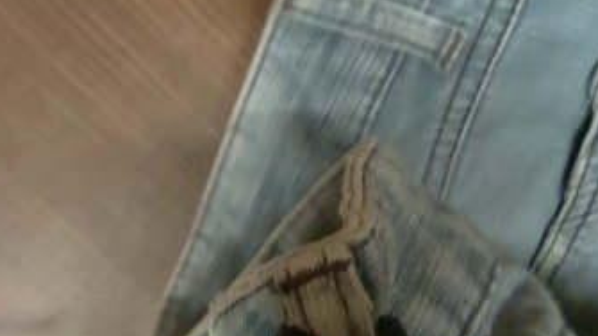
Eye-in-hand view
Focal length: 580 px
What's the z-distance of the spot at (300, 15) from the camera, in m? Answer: 0.179m
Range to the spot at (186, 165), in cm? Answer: 19.1cm
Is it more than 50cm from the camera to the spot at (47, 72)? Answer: no
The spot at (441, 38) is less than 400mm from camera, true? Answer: yes
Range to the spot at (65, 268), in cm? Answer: 19.9cm
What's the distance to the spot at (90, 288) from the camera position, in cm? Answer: 20.0cm
